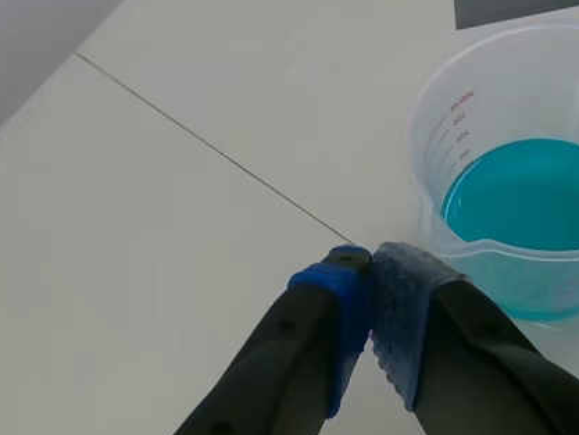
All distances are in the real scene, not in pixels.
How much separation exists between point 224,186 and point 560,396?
0.848 ft

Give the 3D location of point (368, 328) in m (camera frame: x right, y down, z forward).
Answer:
(0.018, 0.026, 0.125)

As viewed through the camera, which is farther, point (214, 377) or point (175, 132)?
point (175, 132)

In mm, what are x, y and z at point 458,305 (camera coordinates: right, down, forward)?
(30, 16, 95)

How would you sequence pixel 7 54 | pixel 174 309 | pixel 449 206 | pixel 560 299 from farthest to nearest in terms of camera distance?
pixel 7 54 → pixel 174 309 → pixel 449 206 → pixel 560 299

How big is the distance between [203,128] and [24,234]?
134mm

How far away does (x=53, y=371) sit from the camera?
0.299 m

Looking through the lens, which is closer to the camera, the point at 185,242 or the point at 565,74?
the point at 565,74

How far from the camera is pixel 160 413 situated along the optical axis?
26.7cm

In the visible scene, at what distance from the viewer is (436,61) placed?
301 millimetres

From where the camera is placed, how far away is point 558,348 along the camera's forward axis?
215 millimetres

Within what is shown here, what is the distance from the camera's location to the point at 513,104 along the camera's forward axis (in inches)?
8.83

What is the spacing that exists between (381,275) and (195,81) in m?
0.273

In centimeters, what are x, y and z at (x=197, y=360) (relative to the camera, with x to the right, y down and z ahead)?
(-4.6, 7.2, 27.2)

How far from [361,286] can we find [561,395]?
5.1cm

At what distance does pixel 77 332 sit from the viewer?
0.306 m

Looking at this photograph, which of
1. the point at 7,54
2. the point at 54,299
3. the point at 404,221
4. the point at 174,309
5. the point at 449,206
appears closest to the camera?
the point at 449,206

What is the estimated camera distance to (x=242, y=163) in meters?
0.317

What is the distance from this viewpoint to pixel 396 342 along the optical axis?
4.47 inches

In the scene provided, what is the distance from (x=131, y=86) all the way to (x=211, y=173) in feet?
0.345

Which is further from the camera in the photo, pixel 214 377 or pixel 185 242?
pixel 185 242

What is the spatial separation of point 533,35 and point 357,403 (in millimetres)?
165

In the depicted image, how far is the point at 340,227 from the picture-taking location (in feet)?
0.901
